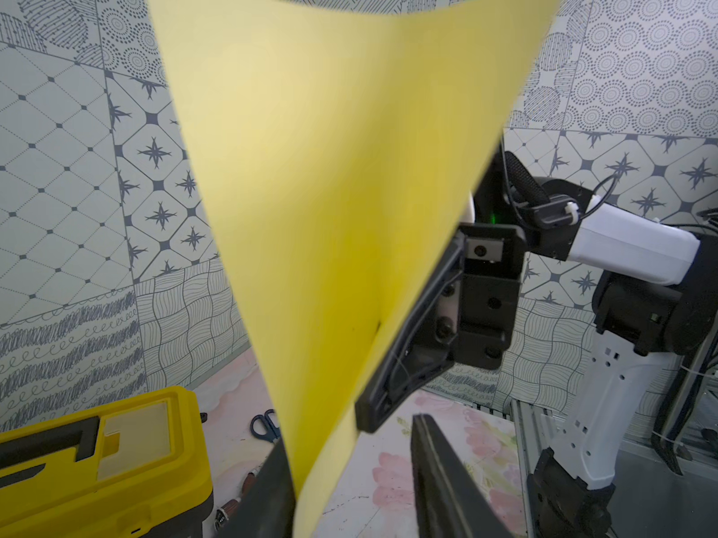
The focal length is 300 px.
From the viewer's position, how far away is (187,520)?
1.187 ft

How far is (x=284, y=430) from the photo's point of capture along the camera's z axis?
74 mm

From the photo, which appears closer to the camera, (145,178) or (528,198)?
(528,198)

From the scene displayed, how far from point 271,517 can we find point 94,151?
62.2 cm

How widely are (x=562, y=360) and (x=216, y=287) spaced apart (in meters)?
0.863

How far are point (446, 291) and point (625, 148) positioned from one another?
67.3 cm

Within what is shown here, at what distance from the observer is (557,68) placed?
22.53 inches

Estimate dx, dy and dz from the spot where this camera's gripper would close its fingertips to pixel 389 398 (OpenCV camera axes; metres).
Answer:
(0.010, -0.005, 0.013)

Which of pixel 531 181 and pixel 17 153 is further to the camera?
pixel 17 153

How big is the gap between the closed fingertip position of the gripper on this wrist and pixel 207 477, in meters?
0.378

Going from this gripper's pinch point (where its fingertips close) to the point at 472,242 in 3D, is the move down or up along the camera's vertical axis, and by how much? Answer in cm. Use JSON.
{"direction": "up", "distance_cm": 6.1}

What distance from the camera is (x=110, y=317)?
1.802 feet

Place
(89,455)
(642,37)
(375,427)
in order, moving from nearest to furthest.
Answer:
(375,427) < (89,455) < (642,37)

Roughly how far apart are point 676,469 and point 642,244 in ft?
2.112

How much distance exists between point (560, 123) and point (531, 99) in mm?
74

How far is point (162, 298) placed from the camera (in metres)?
0.640

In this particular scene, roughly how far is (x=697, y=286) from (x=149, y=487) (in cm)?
61.7

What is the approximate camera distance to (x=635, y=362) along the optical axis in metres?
0.356

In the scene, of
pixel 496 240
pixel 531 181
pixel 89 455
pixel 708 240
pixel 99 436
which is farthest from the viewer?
pixel 99 436

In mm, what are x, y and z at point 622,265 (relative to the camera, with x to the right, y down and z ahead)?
(258, -4, 295)

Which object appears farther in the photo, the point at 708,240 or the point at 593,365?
the point at 593,365

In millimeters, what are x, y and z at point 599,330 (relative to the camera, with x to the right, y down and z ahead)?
(309, 74, 388)

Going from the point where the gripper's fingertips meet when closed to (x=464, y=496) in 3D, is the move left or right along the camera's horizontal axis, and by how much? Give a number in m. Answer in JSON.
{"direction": "right", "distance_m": 0.022}

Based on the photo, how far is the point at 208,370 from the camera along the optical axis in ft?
2.612

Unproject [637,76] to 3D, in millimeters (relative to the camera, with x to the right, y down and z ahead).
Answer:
(504, -327, 537)

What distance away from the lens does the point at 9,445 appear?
14.10 inches

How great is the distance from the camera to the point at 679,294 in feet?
1.048
